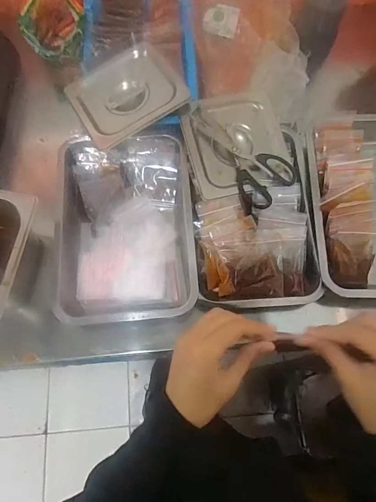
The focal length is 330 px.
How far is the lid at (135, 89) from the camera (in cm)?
55.2
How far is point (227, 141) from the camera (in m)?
0.525
